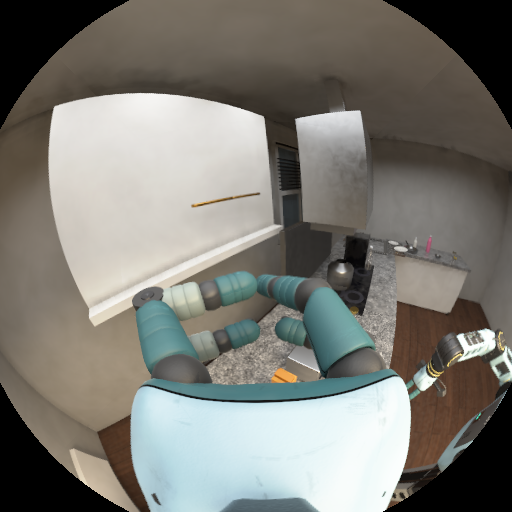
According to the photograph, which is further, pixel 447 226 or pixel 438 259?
pixel 447 226

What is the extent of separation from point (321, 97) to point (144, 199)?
1748 mm

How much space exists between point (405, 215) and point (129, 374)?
14.283ft

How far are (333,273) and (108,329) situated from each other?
1845 mm

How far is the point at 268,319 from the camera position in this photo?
1169 millimetres

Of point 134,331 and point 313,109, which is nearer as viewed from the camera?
point 134,331

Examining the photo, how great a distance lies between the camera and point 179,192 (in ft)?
2.031

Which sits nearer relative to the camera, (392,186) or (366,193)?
(366,193)

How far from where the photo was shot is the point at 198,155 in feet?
2.085

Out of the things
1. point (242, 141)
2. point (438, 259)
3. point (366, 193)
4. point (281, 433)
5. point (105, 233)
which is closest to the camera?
point (281, 433)

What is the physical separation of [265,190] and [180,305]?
1.054 metres

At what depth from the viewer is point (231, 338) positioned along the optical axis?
95 millimetres

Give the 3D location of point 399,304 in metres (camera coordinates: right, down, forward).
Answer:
(2.406, 0.813, 2.096)

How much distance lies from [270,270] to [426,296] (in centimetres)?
264.2

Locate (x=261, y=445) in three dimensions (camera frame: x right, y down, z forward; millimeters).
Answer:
(1, 31, 16)

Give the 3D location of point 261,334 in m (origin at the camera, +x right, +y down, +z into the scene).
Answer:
(0.036, 0.513, 1.044)

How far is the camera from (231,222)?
871 mm

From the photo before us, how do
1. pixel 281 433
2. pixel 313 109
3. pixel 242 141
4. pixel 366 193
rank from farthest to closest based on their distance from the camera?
pixel 313 109, pixel 242 141, pixel 366 193, pixel 281 433

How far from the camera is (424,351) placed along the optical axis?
1.187 metres

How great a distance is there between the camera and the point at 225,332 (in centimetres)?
9.8

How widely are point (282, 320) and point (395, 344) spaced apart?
8.212 feet

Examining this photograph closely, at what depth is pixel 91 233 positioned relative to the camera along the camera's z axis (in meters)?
0.383

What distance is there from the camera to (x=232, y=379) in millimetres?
747
